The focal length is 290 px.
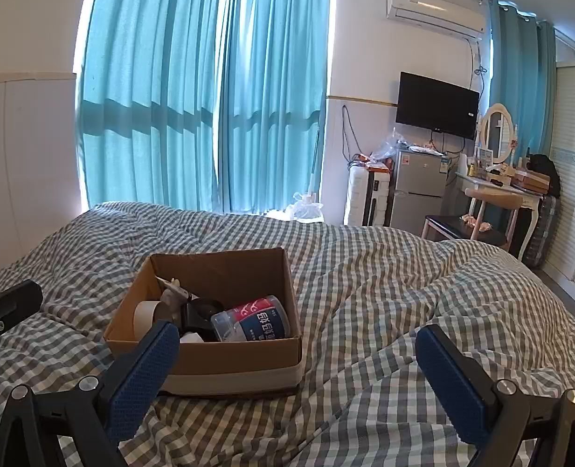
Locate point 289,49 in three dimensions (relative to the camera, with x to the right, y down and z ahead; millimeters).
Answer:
(5, -1568, 2085)

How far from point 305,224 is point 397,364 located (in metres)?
0.509

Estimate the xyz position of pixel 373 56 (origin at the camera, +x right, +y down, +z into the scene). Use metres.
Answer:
(0.679, -1.440, 1.929)

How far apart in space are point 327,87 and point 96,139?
1842 mm

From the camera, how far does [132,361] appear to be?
7.4 cm

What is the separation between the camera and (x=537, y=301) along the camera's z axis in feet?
1.168

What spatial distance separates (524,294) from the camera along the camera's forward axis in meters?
0.366

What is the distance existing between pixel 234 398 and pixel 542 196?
2.574 meters

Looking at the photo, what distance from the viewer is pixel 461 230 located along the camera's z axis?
1503 millimetres

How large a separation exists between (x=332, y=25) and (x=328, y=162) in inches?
47.95

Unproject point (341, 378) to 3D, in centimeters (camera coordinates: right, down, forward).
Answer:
(6.2, 17.1, 30.4)

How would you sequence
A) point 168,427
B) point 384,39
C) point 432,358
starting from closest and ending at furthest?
point 432,358, point 168,427, point 384,39

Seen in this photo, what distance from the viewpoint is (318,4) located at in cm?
189.2

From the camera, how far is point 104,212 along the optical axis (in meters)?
0.813

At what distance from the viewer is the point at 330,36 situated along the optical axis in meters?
1.998

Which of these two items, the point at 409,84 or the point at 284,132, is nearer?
the point at 409,84

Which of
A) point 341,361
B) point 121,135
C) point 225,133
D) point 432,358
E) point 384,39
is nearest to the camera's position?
point 432,358

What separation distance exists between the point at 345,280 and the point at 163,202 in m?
1.453

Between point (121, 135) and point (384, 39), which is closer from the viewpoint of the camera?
point (121, 135)

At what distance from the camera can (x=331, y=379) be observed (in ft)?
0.992

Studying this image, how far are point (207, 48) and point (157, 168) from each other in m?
1.088

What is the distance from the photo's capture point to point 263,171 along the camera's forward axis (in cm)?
250.6

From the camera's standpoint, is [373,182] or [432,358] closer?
[432,358]
